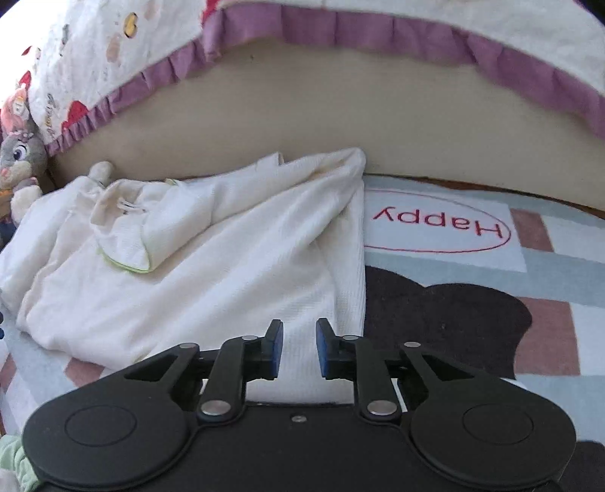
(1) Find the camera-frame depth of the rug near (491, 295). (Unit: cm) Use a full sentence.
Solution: Measured from the camera, the rug near (491, 295) is 18.6 cm away.
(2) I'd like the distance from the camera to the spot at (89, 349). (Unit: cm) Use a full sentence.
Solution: Looking through the camera, the spot at (89, 349) is about 20.9 cm away.
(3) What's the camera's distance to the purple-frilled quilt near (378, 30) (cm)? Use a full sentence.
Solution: Seen from the camera, the purple-frilled quilt near (378, 30) lies at a depth of 19.6 cm.
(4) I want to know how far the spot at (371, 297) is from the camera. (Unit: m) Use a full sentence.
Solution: The camera sees the spot at (371, 297) at a depth of 0.214 m.
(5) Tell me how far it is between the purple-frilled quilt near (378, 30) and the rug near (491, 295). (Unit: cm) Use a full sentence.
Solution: Measured point to point, the purple-frilled quilt near (378, 30) and the rug near (491, 295) are 26.0 cm apart.
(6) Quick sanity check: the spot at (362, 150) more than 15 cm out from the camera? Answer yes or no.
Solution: Yes
